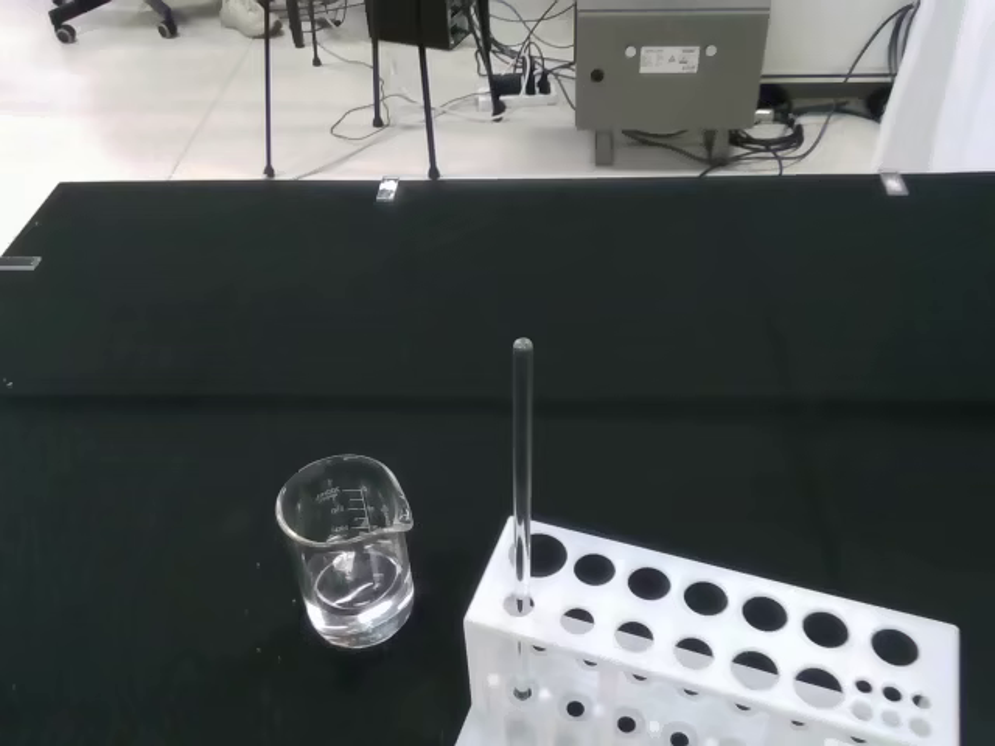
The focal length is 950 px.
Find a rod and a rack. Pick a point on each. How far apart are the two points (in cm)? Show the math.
Rod: pixel (521, 468), depth: about 42.1 cm
Rack: pixel (717, 655), depth: about 45.0 cm
Gap across the image: about 13.0 cm
Depth gap = 45.0 - 42.1 = 2.9 cm
Straight-line distance = sqrt(gap across the image^2 + depth gap^2) = sqrt(13.0^2 + 2.9^2) = 13.3 cm
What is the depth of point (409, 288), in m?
0.833
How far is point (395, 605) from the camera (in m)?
0.558
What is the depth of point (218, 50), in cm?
311.7
